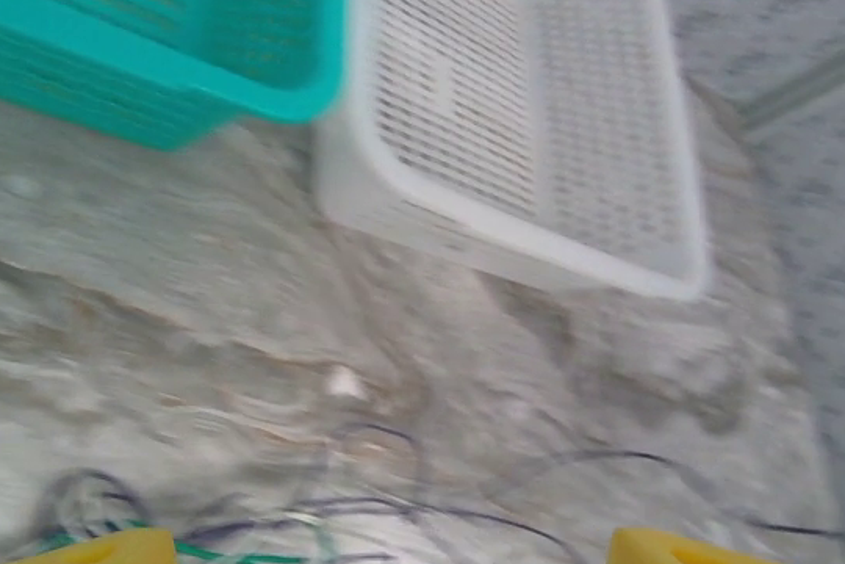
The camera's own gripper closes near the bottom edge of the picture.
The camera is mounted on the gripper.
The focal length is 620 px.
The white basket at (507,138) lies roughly 42.1 centimetres from the fingertips.
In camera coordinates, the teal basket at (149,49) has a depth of 20.0 centimetres.
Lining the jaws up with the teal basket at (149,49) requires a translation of 7.9 centimetres left and 6.9 centimetres up.
